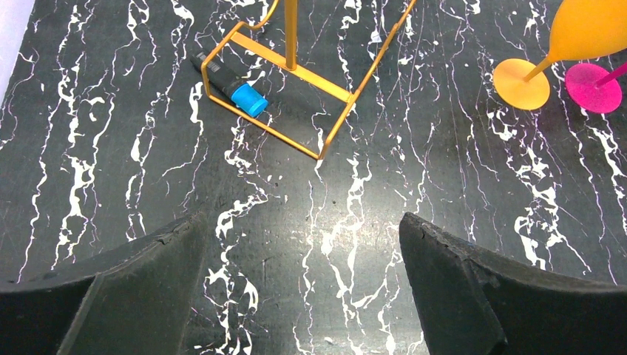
(1) If a plan requires the blue cap seen at [247, 97] to be right of the gripper in the camera view, is that requirement met?
Solution: No.
(2) To close the horizontal gap between the blue cap seen at [247, 97] and the gripper by moving only the blue cap seen at [247, 97], should it be shifted right or left?
Solution: Right.
